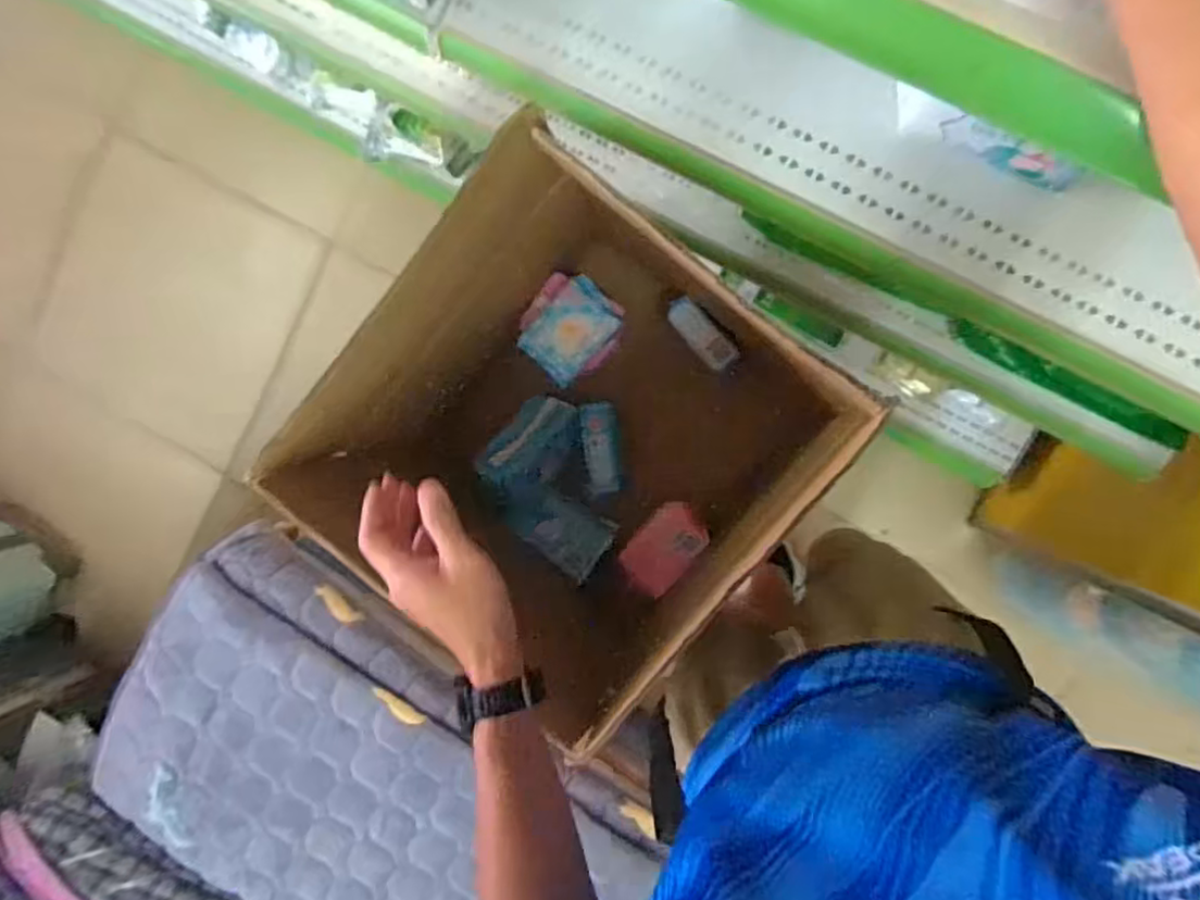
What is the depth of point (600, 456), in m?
0.966
